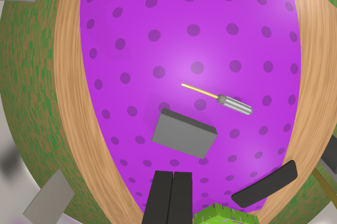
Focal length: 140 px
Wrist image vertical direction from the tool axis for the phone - Down
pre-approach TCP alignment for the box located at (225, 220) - 96 mm right, 222 mm down
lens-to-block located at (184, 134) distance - 174 mm
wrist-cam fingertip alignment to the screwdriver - 56 mm right, 39 mm up
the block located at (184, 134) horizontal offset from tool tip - 5 mm right
